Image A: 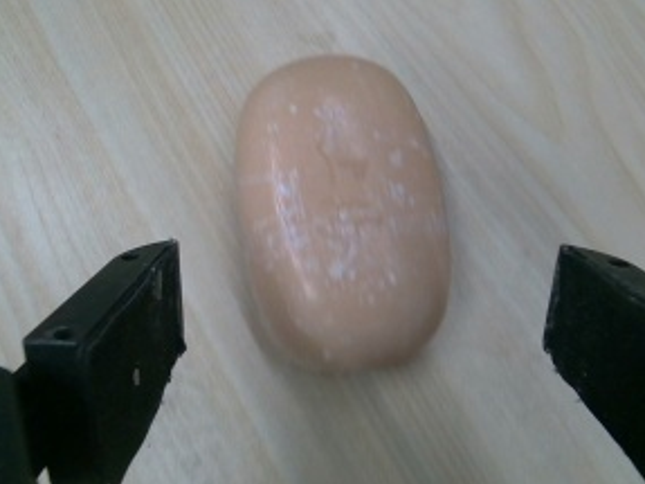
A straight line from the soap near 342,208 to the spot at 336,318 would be 3cm long.
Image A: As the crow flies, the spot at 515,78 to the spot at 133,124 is 13cm.
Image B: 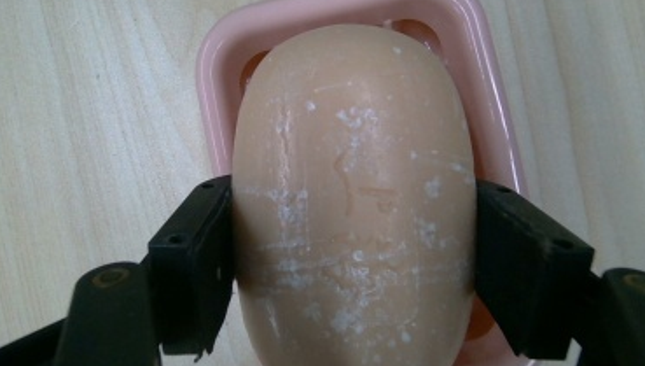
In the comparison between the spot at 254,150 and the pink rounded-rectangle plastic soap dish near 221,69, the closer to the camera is the spot at 254,150.
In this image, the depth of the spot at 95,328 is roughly 5cm.
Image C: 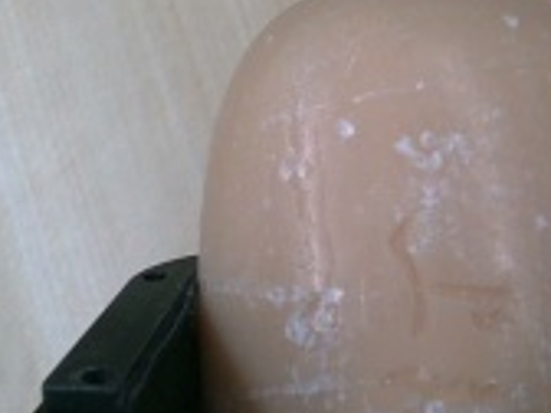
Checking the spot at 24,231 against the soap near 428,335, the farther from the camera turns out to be the spot at 24,231.
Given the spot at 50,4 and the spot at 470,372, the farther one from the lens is the spot at 50,4.
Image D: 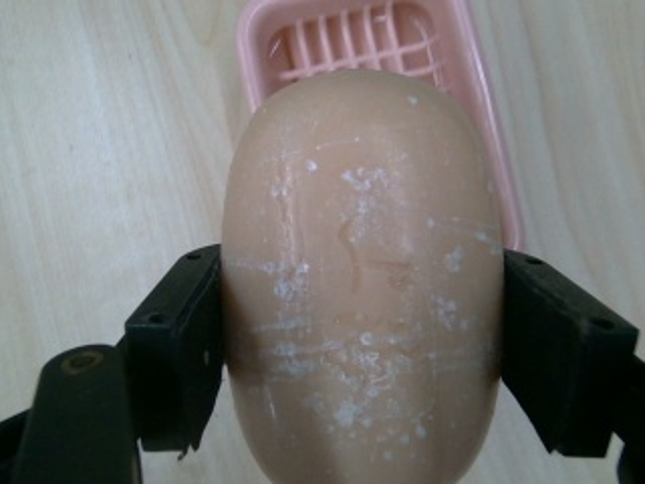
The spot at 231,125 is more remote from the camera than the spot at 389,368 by 11cm.
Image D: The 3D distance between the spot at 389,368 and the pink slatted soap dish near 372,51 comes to 13cm.
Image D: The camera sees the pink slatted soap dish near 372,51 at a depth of 16cm.
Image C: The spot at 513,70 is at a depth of 7cm.
